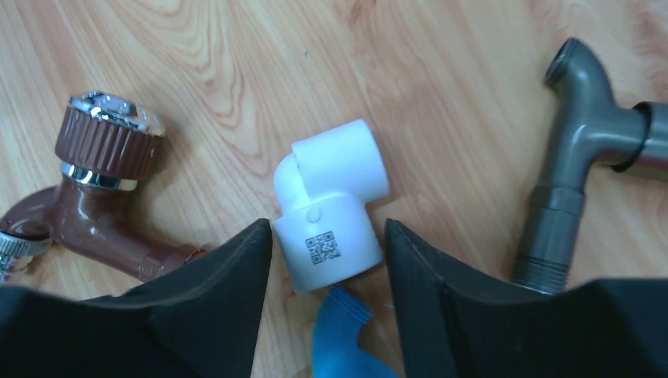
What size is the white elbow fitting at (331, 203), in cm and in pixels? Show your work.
Physical size ≈ 5.4 cm
Edges: (309, 138), (356, 274)
Size in pixels = √((356 − 309)² + (274 − 138)²) = 144 px
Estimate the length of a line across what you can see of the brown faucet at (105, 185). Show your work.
Physical size ≈ 7.1 cm
Edges: (100, 261), (113, 96)
Size in pixels = √((113 − 100)² + (261 − 96)²) = 166 px
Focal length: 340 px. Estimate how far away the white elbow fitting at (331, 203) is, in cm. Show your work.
Depth = focal length × physical size / size in pixels = 340 × 5.4 / 144 = 12.8 cm
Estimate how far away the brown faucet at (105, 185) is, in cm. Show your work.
Depth = focal length × physical size / size in pixels = 340 × 7.1 / 166 = 14.5 cm
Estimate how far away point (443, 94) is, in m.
0.158
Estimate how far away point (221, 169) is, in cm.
16.4
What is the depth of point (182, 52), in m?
0.173
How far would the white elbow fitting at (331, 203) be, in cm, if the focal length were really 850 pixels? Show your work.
Depth = focal length × physical size / size in pixels = 850 × 5.4 / 144 = 31.9 cm
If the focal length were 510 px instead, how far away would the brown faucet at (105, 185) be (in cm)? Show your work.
Depth = focal length × physical size / size in pixels = 510 × 7.1 / 166 = 21.8 cm
